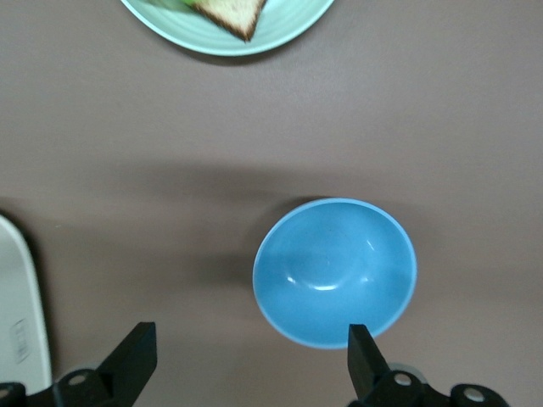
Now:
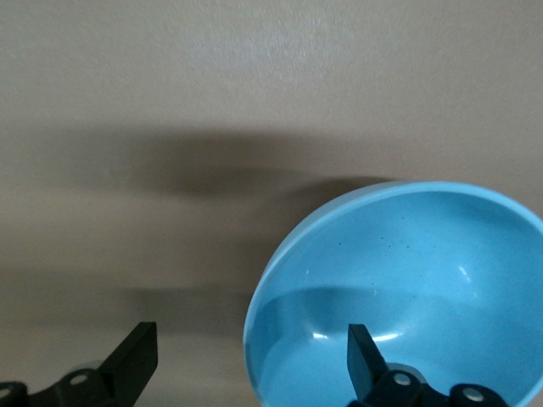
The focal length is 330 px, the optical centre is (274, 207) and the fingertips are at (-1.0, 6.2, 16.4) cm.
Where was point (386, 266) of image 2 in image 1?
[332, 242]
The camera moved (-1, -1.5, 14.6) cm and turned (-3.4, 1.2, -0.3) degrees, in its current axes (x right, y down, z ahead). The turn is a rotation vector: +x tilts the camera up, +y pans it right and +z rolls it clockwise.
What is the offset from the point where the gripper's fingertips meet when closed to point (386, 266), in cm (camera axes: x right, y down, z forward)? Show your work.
Match in image 1: (332, 242)
Lens distortion: small
With the camera's turn undone = (332, 242) rotated by (3.4, -1.2, 0.3) degrees = (325, 222)
Shift in x = 325 - 386 = -61 px
Pixels from centre = 325 - 274 = 51 px
Depth = (focal length * move right - pixels from centre * move ahead) / shift = (330 * (-1) - 51 * 14.6) / (-61) = (-330 - 744.6) / (-61) = -1074.6 / (-61) = 17.6 cm
Right of the camera = (x - centre x) * depth / focal length = (386 - 274) * 17.6 / 330 = 6.0 cm
Down from the camera = (y - centre y) * depth / focal length = (266 - 207) * 17.6 / 330 = 3.1 cm
From the fingertips = (right, down, depth) - fingertips = (6.0, 3.1, 17.6) - (-1.0, 6.2, 16.4) = (7.0, -3.1, 1.2) cm
Between the fingers? no
